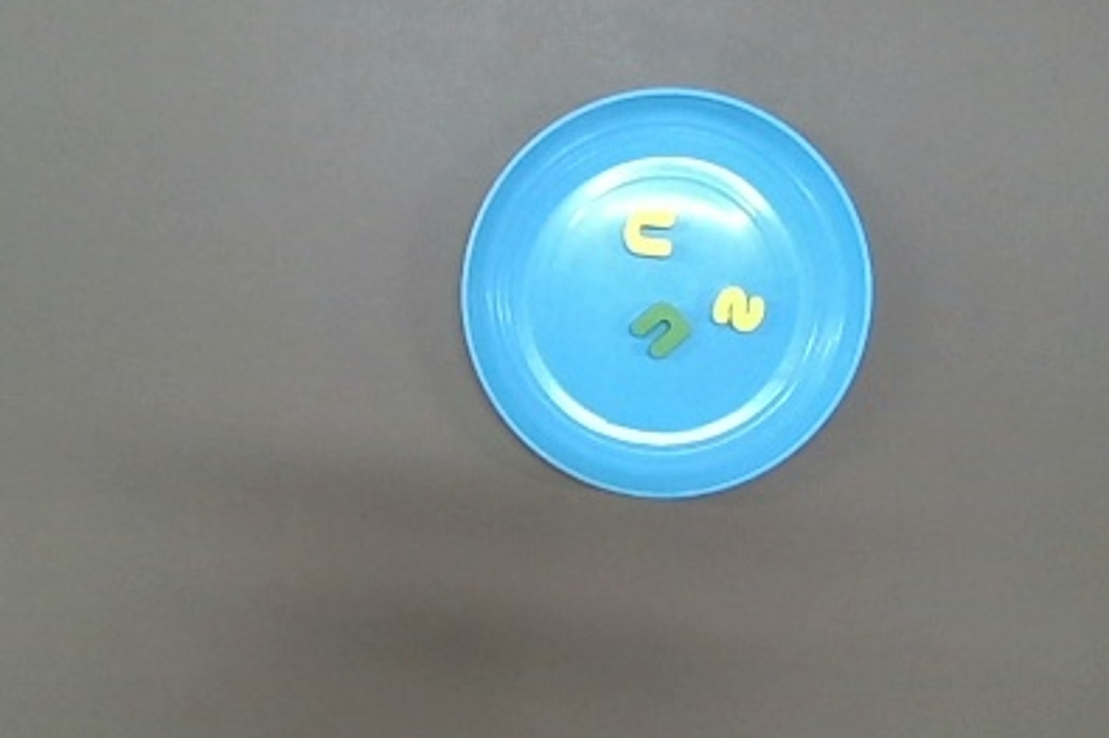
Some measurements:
Input: How wide should I open the fingers to get around the blue plate at [554, 383]?
[A] 0.359 m [B] 0.110 m [C] 0.199 m
Output: C
